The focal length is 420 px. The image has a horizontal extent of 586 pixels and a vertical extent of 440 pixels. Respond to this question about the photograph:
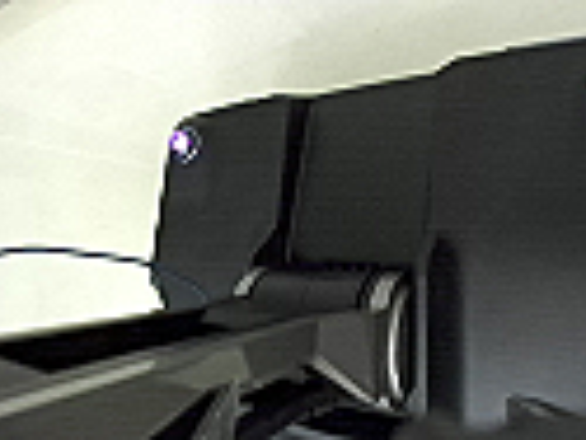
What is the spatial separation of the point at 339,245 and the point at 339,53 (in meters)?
0.47

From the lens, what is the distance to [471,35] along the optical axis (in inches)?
27.81

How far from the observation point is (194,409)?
18.2 centimetres

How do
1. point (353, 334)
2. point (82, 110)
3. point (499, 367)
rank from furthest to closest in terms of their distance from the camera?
1. point (82, 110)
2. point (499, 367)
3. point (353, 334)

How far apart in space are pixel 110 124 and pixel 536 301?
1142 mm

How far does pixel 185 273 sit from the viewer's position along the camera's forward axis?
2.011ft

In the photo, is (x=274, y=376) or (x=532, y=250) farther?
(x=532, y=250)

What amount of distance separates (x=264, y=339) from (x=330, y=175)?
339 mm

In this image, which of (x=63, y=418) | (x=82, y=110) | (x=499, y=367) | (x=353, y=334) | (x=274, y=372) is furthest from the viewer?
(x=82, y=110)

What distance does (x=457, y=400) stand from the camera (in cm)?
39.4

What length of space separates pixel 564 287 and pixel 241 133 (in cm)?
43.3

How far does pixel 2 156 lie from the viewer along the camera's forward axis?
145.3 cm

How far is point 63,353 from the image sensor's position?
238mm

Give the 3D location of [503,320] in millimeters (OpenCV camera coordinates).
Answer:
(197, 94, 388)

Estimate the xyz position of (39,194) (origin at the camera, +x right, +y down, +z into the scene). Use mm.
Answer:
(-786, -80, 1347)

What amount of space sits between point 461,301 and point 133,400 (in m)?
0.32

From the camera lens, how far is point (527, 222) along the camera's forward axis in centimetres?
39.0

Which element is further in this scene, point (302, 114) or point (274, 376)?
point (302, 114)

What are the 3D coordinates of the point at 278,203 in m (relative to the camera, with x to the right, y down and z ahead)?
(-0.018, -0.021, 0.549)

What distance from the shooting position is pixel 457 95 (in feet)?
1.42

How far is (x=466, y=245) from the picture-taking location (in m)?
0.41

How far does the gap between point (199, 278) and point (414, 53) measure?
1.779 ft

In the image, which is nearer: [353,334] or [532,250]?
[353,334]
